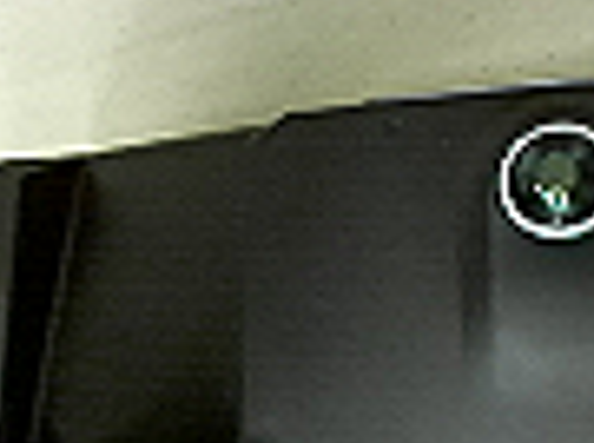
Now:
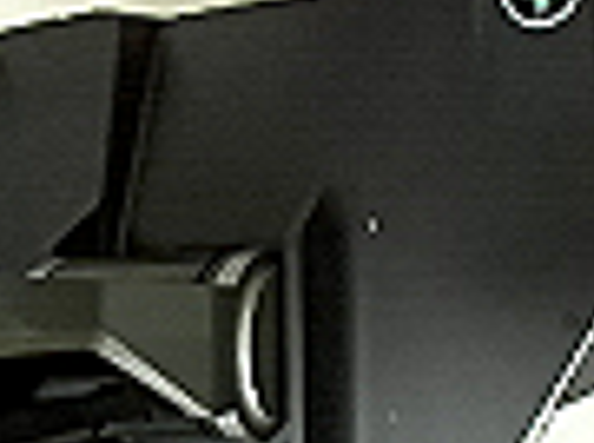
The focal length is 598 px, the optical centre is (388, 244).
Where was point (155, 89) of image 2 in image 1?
[74, 252]
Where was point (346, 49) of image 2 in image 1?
[282, 245]
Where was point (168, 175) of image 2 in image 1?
[85, 373]
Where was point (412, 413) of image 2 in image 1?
out of view
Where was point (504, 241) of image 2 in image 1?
out of view
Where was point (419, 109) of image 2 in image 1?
[380, 344]
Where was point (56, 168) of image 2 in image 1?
out of view
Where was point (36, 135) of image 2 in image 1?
out of view
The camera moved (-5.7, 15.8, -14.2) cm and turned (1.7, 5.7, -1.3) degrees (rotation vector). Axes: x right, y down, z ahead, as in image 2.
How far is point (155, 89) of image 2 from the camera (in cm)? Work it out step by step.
In image 1: (74, 252)
Lens distortion: small
With the camera's turn undone = (74, 252) rotated by (-1.7, -5.7, 1.3) degrees = (-7, 263)
Disparity in y = 263 - 89 = 174 px
Pixels from centre = 263 - 244 = 19 px
Depth = (focal length * move down - pixels from centre * move ahead) / disparity = (598 * 15.8 - 19 * (-14.2)) / 174 = (9448.4 - (-269.8)) / 174 = 9718.2 / 174 = 55.9 cm
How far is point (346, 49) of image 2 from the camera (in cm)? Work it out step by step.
In image 1: (282, 245)
Lens distortion: small
With the camera's turn undone = (282, 245) rotated by (-1.7, -5.7, 1.3) degrees = (219, 260)
Disparity in y = 260 - 49 = 211 px
Pixels from centre = 260 - 244 = 16 px
Depth = (focal length * move down - pixels from centre * move ahead) / disparity = (598 * 15.8 - 16 * (-14.2)) / 211 = (9448.4 - (-227.2)) / 211 = 9675.6 / 211 = 45.9 cm
